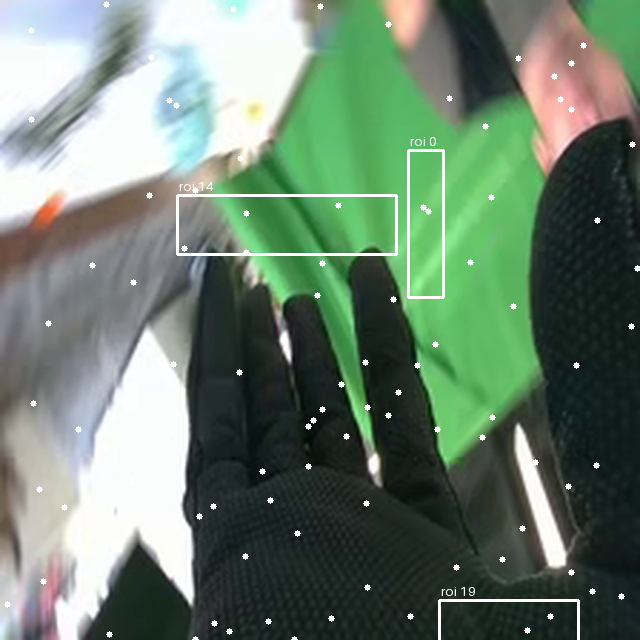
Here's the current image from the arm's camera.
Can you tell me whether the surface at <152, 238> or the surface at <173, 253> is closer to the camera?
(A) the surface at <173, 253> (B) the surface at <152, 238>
(B)
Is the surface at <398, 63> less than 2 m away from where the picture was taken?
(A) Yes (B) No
(A)
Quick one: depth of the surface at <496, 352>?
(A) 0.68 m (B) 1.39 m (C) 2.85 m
(B)
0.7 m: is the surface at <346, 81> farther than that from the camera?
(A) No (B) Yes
(B)
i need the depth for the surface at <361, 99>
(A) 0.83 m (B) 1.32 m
(B)
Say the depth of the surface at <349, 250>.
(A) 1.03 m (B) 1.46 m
(B)
